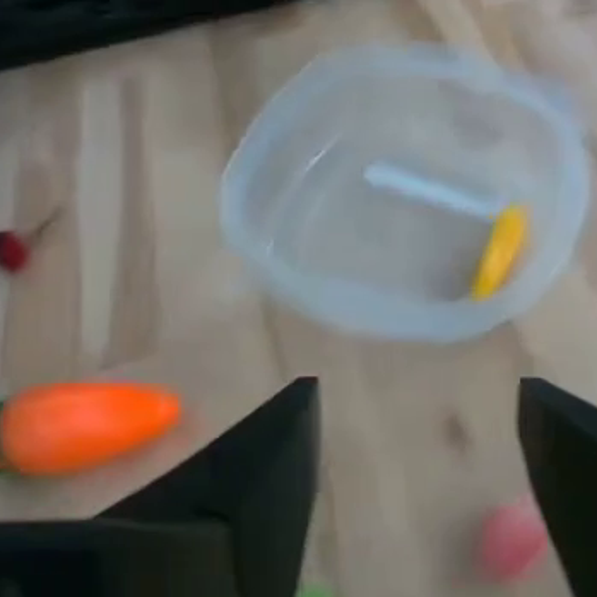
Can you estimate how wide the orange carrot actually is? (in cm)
About 3.6 centimetres.
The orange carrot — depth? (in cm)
About 23.2 centimetres.
